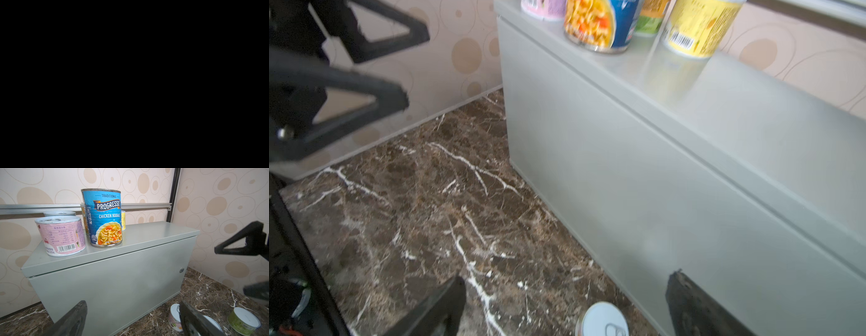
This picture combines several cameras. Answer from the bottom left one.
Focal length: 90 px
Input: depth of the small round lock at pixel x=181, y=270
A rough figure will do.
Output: The small round lock at pixel x=181, y=270 sits about 45 cm away.
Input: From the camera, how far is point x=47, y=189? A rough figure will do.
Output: The camera is 38 cm from point x=47, y=189.
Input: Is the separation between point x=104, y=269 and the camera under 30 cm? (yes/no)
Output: yes
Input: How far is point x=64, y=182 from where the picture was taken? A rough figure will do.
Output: About 40 cm from the camera.
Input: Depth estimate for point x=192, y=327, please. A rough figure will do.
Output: Maybe 8 cm.
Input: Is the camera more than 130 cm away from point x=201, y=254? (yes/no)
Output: no
